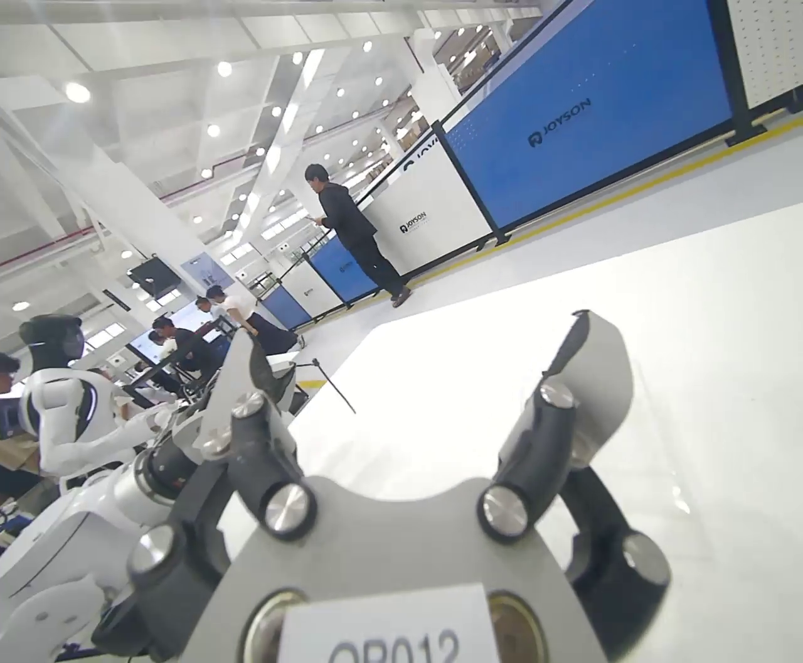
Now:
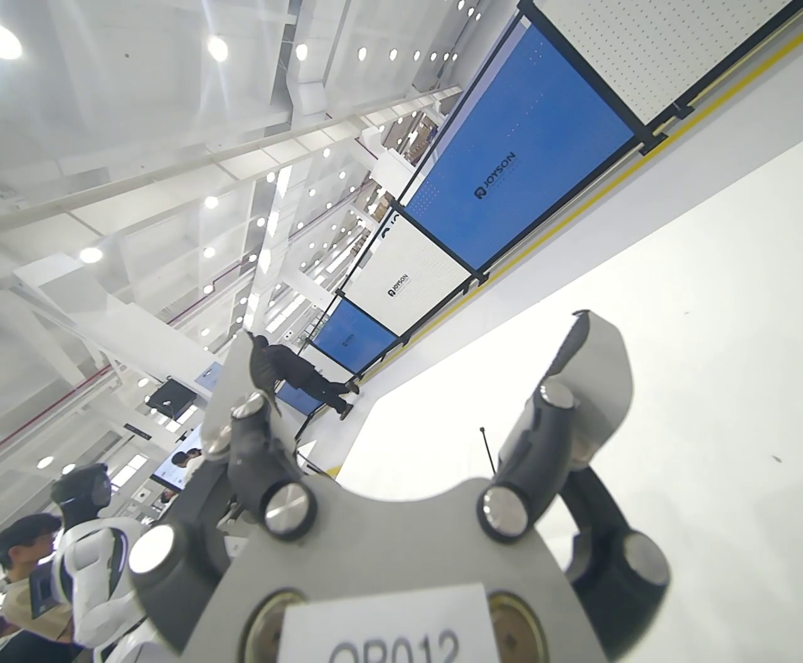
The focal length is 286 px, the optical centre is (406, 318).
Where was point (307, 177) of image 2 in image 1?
[338, 71]
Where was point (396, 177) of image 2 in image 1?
[438, 102]
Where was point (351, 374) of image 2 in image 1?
[341, 301]
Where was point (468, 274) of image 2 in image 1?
[489, 230]
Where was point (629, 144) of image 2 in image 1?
[720, 127]
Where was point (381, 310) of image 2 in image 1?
[387, 244]
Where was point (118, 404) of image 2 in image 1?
[99, 269]
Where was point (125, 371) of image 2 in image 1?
[109, 237]
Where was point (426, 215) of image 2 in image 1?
[464, 152]
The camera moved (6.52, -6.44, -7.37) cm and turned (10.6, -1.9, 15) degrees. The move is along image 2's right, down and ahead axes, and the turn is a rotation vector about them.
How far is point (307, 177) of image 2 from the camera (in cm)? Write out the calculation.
Same point in image 1: (338, 71)
Lens distortion: small
Without the rotation = (338, 71) rotated by (-10.6, 1.9, -15) degrees = (308, 173)
Parallax in y = 173 − 177 = -4 px, too small to triangulate
Estimated depth ≈ 509.6 cm
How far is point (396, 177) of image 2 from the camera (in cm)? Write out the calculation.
Same point in image 1: (438, 102)
Lens distortion: small
Without the rotation = (438, 102) rotated by (-10.6, 1.9, -15) degrees = (399, 173)
Parallax in y = 173 − 177 = -4 px, too small to triangulate
Estimated depth ≈ 508.3 cm
